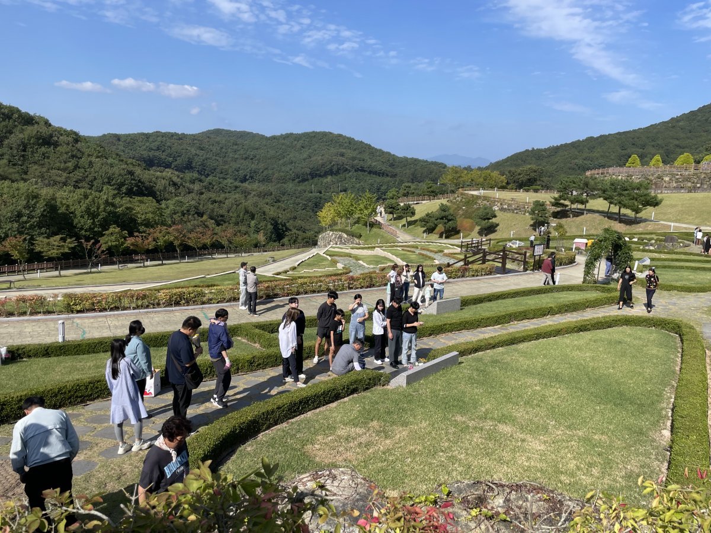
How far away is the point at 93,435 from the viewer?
734 cm

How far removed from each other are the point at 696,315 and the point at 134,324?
17642 mm

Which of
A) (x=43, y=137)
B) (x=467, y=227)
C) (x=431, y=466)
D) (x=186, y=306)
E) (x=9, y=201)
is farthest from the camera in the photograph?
(x=43, y=137)

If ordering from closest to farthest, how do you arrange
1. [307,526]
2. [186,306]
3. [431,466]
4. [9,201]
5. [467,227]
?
[307,526], [431,466], [186,306], [9,201], [467,227]

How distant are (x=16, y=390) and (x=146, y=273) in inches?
935

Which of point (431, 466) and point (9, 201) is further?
point (9, 201)

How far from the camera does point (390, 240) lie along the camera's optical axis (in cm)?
5903

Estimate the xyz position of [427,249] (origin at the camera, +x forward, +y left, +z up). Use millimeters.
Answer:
(39281, -6337, 1539)

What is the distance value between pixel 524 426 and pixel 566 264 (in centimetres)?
2322

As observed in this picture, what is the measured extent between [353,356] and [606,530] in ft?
22.7

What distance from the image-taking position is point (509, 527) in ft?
13.6

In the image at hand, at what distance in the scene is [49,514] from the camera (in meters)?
2.61

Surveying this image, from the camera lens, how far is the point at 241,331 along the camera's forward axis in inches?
527

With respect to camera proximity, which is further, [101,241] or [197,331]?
[101,241]

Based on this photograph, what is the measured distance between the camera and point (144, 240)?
50.0 metres

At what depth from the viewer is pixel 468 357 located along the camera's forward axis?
11602mm

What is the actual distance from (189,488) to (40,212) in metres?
51.2

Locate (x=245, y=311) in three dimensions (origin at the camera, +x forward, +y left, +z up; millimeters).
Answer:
(16281, 4010, -1654)

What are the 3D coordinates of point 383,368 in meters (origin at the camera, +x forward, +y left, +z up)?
(10.65, -0.67, -2.42)

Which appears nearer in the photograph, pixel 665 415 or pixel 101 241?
pixel 665 415

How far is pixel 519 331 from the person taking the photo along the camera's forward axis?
1330 cm

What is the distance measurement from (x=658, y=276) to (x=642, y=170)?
5227 centimetres

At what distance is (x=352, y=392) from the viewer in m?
9.16
